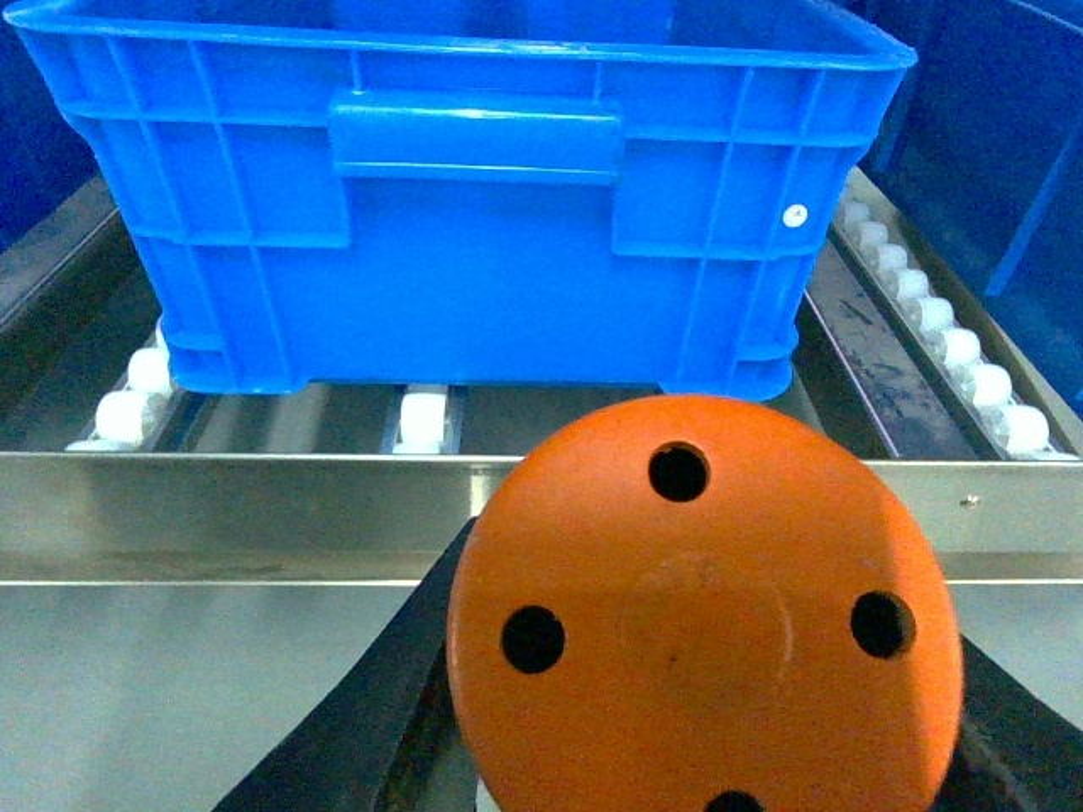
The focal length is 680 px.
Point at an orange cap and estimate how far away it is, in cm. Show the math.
Location: (703, 618)
Opposite edges: (449, 603), (951, 603)
Apparent size = 951 - 449 = 502 px
Real size: about 4.9 cm
Depth = focal length * real size / apparent size = 680 * 4.9 / 502 = 6.6 cm
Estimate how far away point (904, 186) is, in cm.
55.7
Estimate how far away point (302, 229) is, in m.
0.272
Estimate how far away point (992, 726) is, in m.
0.064
